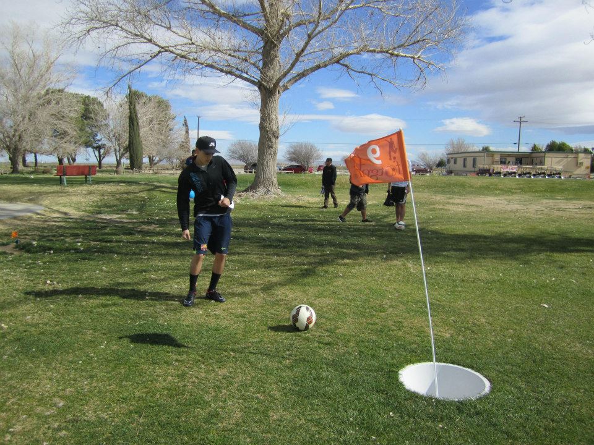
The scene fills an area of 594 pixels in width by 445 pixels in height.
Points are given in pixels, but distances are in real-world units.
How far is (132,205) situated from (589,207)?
18.7 metres

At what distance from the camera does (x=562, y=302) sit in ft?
20.0

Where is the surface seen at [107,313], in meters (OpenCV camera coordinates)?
(-2.18, 1.05, 5.28)

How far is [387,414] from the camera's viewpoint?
11.0ft

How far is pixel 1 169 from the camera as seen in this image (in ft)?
138

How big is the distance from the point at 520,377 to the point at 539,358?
533mm

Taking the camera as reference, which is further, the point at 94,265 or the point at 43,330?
the point at 94,265

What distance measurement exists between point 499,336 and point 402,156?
221cm

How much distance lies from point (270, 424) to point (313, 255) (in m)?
5.71

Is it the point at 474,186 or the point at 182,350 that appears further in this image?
the point at 474,186

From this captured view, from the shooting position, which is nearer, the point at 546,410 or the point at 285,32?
the point at 546,410

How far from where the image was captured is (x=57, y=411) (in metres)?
3.29

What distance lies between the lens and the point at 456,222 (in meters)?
14.2

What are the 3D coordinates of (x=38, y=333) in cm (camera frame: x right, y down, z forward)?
(-262, 113, 466)

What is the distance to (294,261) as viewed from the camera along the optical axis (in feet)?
27.2

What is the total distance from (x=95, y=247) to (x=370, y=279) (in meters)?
5.36

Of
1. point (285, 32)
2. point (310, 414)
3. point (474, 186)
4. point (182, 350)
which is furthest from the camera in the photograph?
point (474, 186)

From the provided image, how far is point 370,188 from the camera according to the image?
29641mm

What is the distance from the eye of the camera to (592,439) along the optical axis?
309 centimetres

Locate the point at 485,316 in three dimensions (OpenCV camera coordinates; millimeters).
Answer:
(2273, 1138, 5543)

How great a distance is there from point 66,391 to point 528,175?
5782 centimetres

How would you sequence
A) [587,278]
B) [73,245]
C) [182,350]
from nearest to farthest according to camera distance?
[182,350]
[587,278]
[73,245]

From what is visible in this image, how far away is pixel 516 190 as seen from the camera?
29766mm
